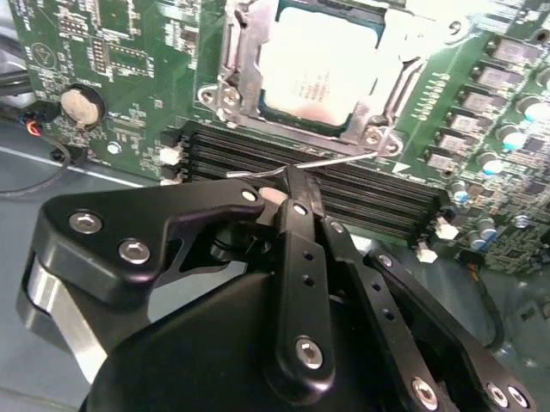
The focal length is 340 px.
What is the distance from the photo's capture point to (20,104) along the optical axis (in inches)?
8.12

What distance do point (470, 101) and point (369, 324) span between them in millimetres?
113

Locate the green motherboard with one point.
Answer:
(128, 69)

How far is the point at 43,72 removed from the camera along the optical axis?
0.17 metres

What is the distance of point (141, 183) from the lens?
8.20 inches

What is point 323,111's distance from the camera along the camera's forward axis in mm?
156

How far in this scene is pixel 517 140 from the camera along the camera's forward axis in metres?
0.15

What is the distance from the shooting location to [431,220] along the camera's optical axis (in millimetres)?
181

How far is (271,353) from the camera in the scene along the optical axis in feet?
0.20

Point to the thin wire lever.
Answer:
[330,162]

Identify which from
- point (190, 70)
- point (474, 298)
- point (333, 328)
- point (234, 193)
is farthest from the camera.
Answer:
point (474, 298)

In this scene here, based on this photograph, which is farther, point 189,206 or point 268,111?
point 268,111

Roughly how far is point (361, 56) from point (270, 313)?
11.2 centimetres

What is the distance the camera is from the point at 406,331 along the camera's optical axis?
0.08 meters

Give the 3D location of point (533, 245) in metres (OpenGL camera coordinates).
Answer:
(0.150, -0.023, -0.196)

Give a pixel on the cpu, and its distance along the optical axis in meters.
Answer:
(323, 72), 0.144 meters

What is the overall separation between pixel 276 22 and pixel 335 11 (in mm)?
23

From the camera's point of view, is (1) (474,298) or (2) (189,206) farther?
(1) (474,298)

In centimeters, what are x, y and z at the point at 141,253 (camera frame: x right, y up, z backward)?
(-2.8, -1.0, -7.0)
